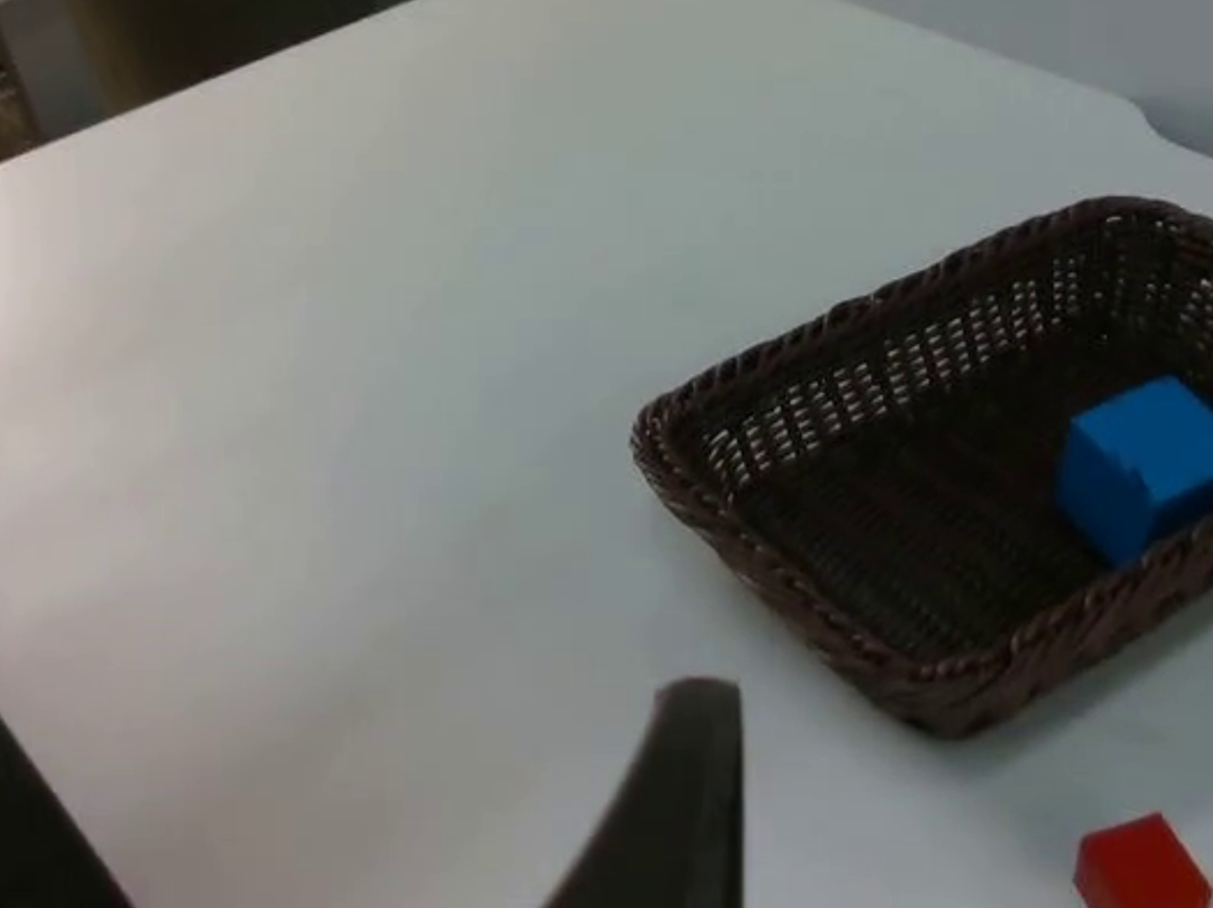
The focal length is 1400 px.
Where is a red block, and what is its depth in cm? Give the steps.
Position in the image: (1140, 867)
Endpoints: (1077, 861), (1193, 861)
Apparent span = 1193 - 1077 = 116 px
True span ≈ 3.5 cm
Distance = focal length * true span / apparent span = 1400 * 3.5 / 116 = 42.2 cm
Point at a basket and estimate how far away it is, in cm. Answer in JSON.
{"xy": [886, 497], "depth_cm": 59.4}
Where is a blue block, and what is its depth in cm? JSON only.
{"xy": [1151, 467], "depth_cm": 52.1}
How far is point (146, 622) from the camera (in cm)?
57.9
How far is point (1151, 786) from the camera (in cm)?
49.4
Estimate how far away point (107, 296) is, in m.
0.764
